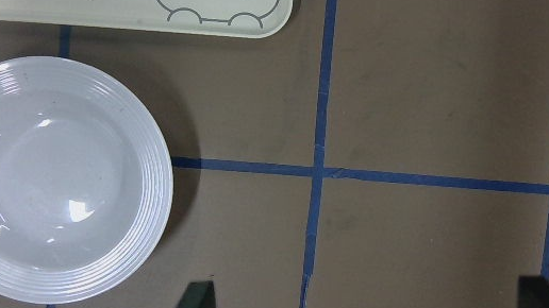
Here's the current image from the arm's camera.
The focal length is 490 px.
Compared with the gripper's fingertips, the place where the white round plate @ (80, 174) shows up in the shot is higher.
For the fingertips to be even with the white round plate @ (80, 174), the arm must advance 301 mm.
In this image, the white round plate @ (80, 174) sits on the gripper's left.
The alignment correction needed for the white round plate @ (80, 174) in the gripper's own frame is 244 mm left and 35 mm down.
